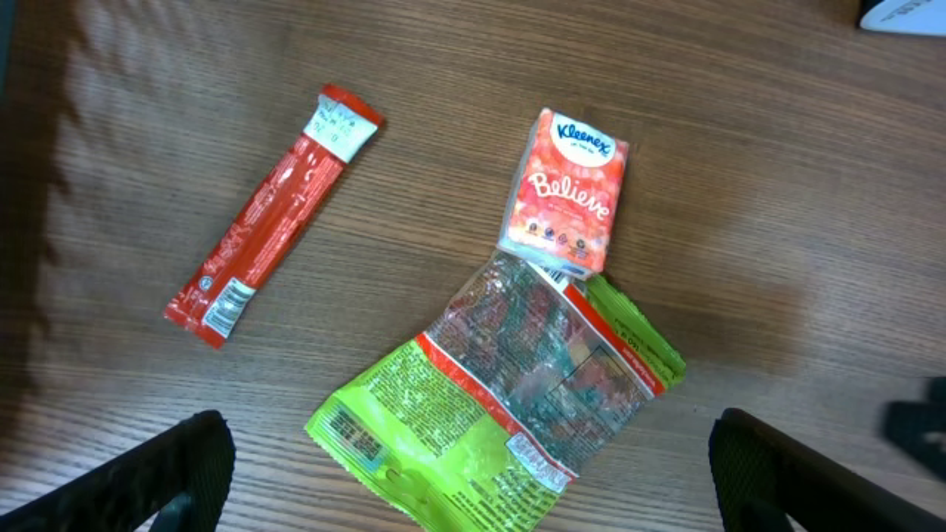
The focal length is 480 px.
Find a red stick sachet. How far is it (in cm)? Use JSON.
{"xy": [204, 308], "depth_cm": 25.2}
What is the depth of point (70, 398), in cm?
25.5
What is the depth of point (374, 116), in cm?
25.2
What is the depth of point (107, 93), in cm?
24.1
